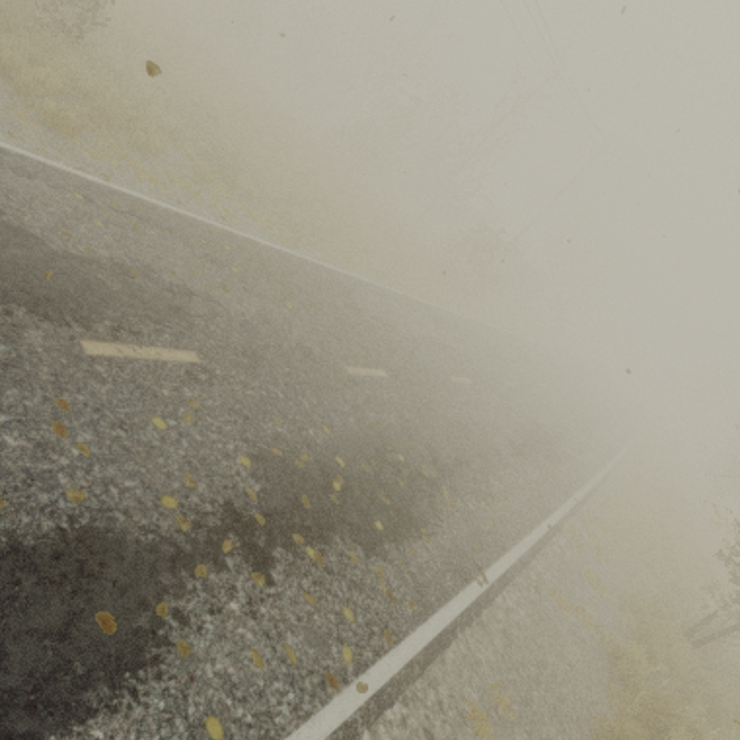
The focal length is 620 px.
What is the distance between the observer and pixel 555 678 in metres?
8.49

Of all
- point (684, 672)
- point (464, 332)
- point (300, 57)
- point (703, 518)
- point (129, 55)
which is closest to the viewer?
point (684, 672)

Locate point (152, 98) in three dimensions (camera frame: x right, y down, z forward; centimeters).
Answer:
(-504, -633, 1375)

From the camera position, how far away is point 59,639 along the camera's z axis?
3764 millimetres

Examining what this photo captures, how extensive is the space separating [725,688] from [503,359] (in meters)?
11.8

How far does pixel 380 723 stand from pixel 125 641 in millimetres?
2494

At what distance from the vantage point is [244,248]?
11.0m

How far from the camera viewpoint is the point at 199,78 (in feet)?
65.1

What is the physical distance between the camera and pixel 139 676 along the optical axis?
13.1ft

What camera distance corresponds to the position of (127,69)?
1355cm

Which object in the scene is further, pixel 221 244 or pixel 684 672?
pixel 684 672

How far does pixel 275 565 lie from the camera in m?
5.61

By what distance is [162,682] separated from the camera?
409 cm

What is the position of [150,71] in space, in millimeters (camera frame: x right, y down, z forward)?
(-929, -1270, 2499)

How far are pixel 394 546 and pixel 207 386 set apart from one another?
9.17ft

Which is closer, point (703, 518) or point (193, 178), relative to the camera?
point (193, 178)

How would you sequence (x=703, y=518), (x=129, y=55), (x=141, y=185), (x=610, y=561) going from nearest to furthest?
1. (x=141, y=185)
2. (x=610, y=561)
3. (x=129, y=55)
4. (x=703, y=518)

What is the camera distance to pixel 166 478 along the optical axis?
17.3 feet

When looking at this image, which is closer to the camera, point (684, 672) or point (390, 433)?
point (390, 433)

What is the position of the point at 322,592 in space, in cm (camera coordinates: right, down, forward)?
(-44, 196, 585)

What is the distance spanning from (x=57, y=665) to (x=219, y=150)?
11.8 metres

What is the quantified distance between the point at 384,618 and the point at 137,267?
15.8 feet
